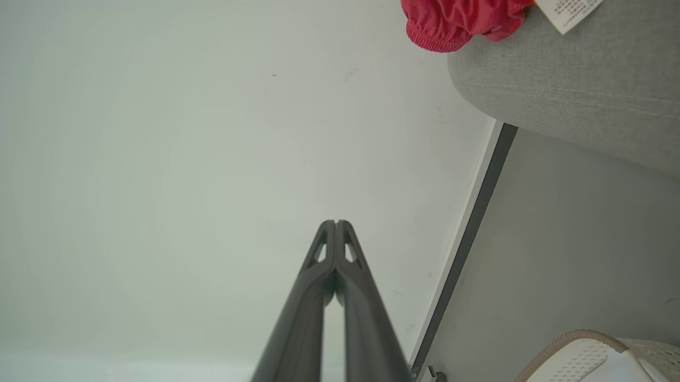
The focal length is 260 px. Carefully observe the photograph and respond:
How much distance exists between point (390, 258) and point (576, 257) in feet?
1.444

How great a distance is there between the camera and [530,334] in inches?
22.47

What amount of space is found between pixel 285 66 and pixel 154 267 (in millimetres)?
671

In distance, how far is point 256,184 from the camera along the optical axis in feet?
2.166

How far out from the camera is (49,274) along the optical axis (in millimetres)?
732

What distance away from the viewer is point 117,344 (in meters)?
0.888

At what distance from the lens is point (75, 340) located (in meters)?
0.867

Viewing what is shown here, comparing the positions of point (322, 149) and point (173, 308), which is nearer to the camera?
point (322, 149)

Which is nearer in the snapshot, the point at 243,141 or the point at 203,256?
the point at 243,141

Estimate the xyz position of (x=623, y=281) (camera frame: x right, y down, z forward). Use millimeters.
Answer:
(460, 115, 396)

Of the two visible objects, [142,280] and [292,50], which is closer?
[292,50]

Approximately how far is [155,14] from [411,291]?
97.0 cm

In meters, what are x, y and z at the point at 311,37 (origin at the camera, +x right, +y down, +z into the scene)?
(-0.057, -0.352, 0.522)

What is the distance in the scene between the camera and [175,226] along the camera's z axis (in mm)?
696

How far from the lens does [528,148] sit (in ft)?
1.986

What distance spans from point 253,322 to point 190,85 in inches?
28.99

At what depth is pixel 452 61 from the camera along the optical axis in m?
0.336

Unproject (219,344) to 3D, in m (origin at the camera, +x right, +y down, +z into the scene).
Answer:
(-0.434, 0.483, 0.929)

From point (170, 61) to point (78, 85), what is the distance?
210 millimetres

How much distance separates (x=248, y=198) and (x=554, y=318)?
0.740 metres

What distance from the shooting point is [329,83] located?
1.854 feet

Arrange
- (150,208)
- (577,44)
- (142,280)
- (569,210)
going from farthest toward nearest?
1. (142,280)
2. (150,208)
3. (569,210)
4. (577,44)

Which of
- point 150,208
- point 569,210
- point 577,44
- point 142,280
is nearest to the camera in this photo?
point 577,44
